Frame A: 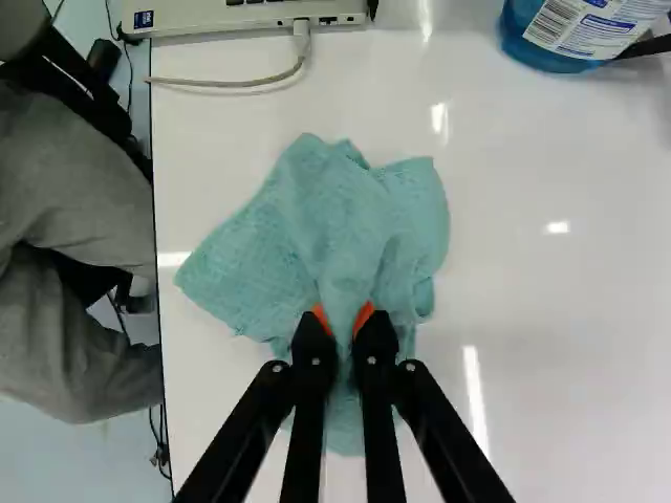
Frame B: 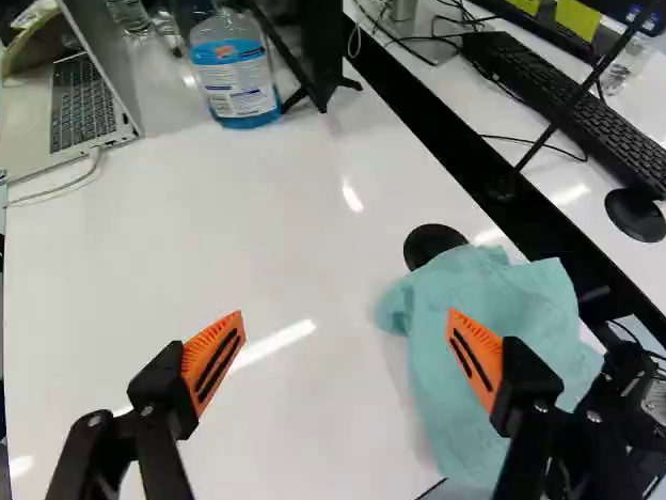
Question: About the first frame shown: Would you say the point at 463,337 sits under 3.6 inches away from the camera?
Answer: no

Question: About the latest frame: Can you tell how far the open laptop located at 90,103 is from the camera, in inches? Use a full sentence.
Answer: The distance between the camera and the open laptop located at 90,103 comes out to 17 inches.

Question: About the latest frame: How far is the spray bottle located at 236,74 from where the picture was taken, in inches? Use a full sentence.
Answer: The camera is separated from the spray bottle located at 236,74 by 14 inches.

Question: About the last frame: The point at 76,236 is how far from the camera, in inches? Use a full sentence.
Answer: The point at 76,236 appears at a camera distance of 13 inches.

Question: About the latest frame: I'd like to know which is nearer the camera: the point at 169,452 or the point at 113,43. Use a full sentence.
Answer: In the comparison between the point at 169,452 and the point at 113,43, the closer to the camera is the point at 169,452.

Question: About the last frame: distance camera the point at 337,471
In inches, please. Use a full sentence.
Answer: In camera coordinates, the point at 337,471 has a depth of 8 inches.

